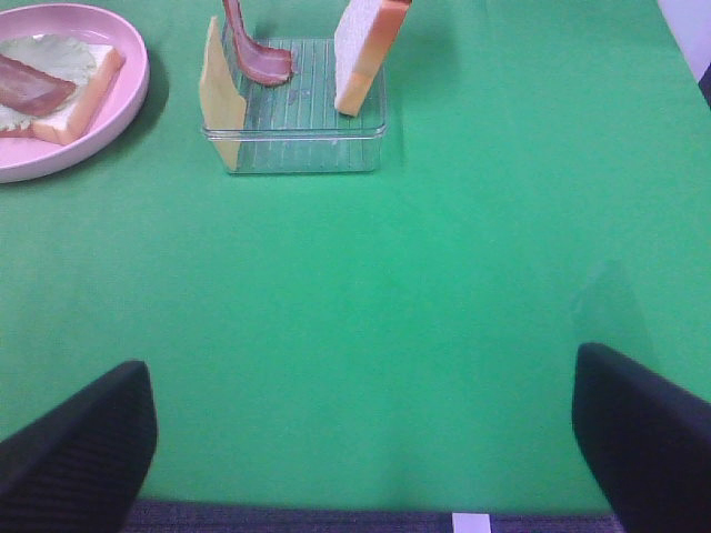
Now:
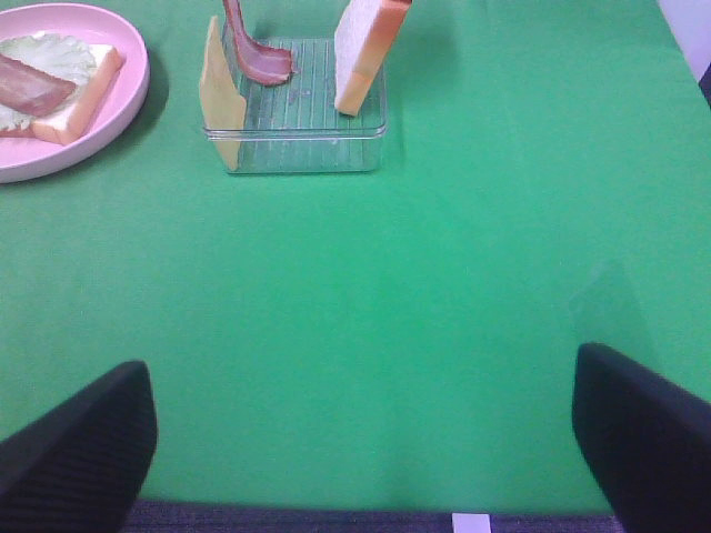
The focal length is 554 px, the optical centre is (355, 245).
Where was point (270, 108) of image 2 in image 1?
[270, 108]
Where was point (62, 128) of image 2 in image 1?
[62, 128]
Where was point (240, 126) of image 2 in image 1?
[240, 126]
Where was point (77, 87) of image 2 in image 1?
[77, 87]
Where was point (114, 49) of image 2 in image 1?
[115, 49]
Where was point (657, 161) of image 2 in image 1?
[656, 161]
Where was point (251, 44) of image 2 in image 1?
[251, 45]
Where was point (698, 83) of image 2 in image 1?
[697, 84]
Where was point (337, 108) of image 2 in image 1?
[336, 108]
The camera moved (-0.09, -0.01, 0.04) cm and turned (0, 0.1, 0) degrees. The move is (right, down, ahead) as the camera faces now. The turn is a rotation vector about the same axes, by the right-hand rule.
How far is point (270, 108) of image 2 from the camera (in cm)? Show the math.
Same point in image 1: (270, 108)
Lens distortion: small
Corrected for the turn = (270, 108) rotated by (0, -0.1, 0) degrees = (269, 108)
Disparity in x = 269 - 270 = -1 px, too small to triangulate
Estimated depth ≈ 47.8 cm
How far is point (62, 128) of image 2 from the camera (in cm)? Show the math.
Same point in image 1: (62, 128)
Lens distortion: small
Corrected for the turn = (62, 128) rotated by (0, -0.1, 0) degrees = (61, 128)
Disparity in x = 61 - 62 = -1 px, too small to triangulate
Estimated depth ≈ 43.5 cm
